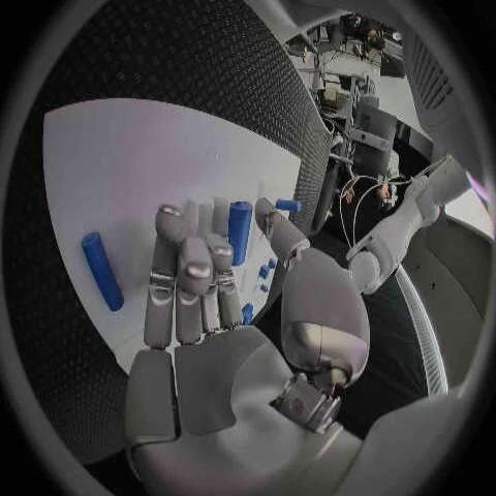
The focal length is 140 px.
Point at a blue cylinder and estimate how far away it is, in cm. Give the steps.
Pixel: (240, 212)
Opposite edges: (228, 232), (248, 234)
Apparent size = √((248 - 228)² + (234 - 232)²) = 20 px
Real size ≈ 2.2 cm
Distance = focal length × real size / apparent size = 140 × 2.2 / 20 = 15.4 cm
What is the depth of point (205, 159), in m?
0.12
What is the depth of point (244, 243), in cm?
16.2
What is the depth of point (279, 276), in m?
0.50
